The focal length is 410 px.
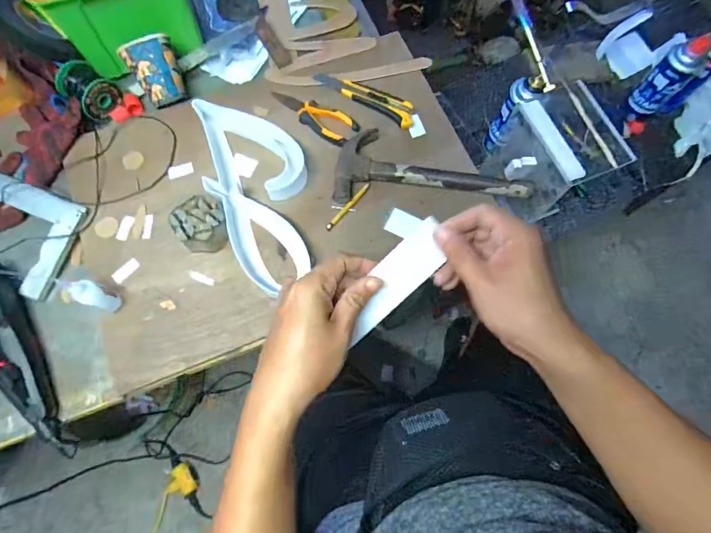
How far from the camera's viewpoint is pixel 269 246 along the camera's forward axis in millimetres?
602

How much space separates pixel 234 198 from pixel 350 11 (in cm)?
41.6

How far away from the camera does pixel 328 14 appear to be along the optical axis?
746 mm

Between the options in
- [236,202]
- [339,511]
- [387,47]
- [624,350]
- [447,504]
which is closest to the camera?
[447,504]

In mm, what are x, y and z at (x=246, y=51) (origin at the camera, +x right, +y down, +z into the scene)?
(-194, -381, 722)

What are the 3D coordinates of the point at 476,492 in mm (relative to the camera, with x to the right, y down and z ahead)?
(104, 194, 353)

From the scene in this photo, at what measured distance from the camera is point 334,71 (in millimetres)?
678

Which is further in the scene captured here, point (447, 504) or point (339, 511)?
point (339, 511)

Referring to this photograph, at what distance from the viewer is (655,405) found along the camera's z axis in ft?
0.989

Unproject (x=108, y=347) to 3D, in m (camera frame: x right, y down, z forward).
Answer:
(-0.342, 0.112, 0.559)

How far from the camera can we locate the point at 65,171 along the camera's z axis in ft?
2.093

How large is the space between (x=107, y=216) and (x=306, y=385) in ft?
1.588

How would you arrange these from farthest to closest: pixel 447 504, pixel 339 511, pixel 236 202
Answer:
pixel 236 202
pixel 339 511
pixel 447 504

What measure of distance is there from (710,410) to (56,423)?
1733mm

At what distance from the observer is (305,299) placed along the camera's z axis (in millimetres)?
323

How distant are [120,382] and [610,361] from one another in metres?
0.568

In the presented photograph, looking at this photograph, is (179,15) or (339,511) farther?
(179,15)

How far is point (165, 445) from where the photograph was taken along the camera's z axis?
45.06 inches

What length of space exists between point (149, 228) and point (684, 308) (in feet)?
5.313

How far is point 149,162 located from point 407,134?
41.3 cm

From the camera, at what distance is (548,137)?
62.2 cm

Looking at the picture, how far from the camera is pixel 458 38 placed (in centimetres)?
147.9

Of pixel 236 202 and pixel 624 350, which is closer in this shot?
pixel 236 202
